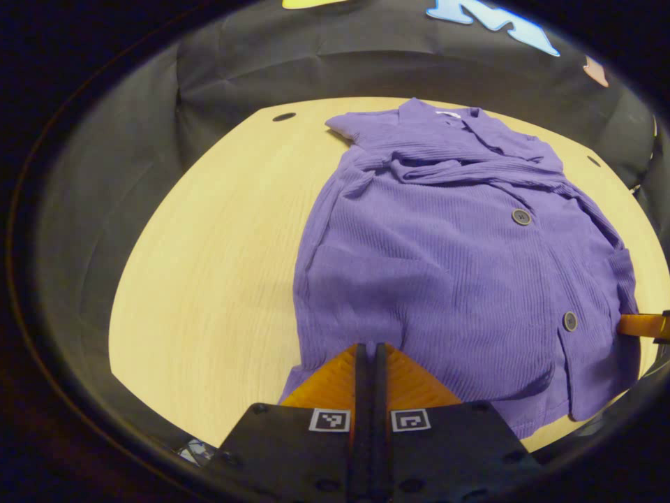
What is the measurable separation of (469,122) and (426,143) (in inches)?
7.05

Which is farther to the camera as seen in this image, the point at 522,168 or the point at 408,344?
the point at 522,168

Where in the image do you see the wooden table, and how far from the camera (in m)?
(203, 265), 0.210 m

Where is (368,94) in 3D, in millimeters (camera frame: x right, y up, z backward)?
(69, 510, -477)

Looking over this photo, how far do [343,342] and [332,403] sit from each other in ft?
0.216

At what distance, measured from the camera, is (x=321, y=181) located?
25.4cm

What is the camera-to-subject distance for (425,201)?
0.642 feet

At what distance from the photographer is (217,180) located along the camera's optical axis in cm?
30.3

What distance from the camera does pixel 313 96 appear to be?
51.9 cm

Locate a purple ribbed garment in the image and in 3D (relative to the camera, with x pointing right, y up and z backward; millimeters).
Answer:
(462, 251), at (103, 0, -159)

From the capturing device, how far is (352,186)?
0.211 meters

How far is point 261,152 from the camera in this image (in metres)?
0.332

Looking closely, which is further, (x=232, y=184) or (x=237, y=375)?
(x=232, y=184)

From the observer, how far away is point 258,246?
21.1 centimetres

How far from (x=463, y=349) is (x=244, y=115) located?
92.1cm

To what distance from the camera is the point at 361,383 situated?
9.4 centimetres

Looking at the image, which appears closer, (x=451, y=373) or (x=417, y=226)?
(x=451, y=373)

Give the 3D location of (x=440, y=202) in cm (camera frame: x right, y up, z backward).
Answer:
(10.0, 5.5, -19.2)

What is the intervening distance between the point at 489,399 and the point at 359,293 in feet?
0.449
